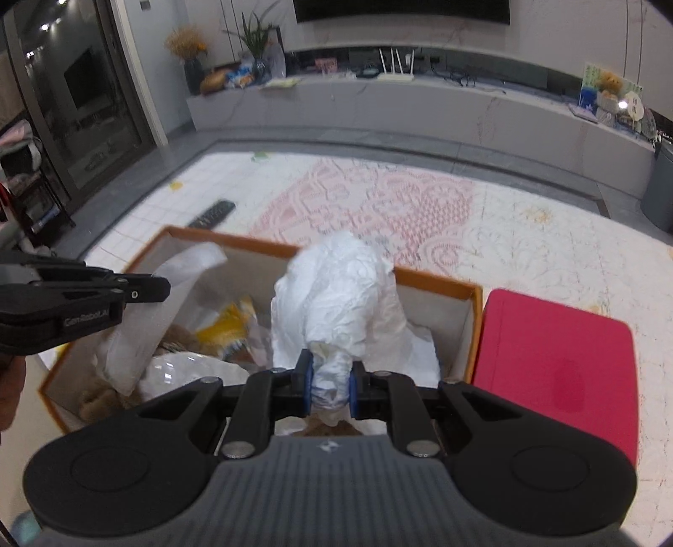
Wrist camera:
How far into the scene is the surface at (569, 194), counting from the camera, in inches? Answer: Around 42.1in.
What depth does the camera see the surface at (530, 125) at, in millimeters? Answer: Around 1143mm.
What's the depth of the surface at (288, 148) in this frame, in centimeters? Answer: Around 159.4cm.
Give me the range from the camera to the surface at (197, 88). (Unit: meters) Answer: Around 1.907m.
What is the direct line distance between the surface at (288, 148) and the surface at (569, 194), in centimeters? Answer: Around 143.3cm.
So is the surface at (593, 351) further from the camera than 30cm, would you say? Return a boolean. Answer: False
